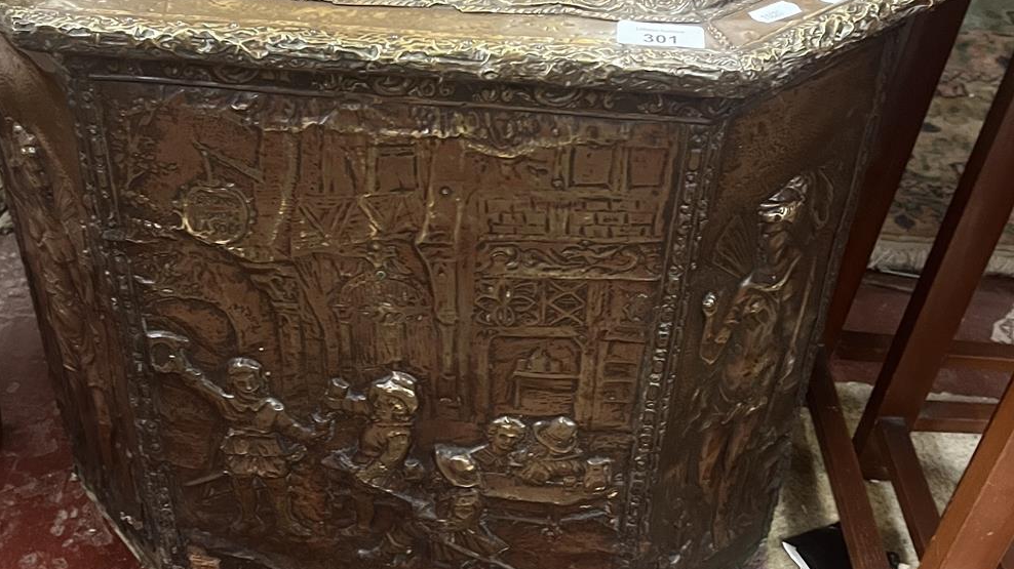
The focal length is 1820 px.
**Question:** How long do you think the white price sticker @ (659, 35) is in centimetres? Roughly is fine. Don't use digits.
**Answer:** three centimetres

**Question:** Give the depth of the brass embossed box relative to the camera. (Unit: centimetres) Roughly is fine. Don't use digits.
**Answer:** seventy-five centimetres

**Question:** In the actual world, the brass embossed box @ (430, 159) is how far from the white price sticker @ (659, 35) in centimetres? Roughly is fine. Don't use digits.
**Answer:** eleven centimetres

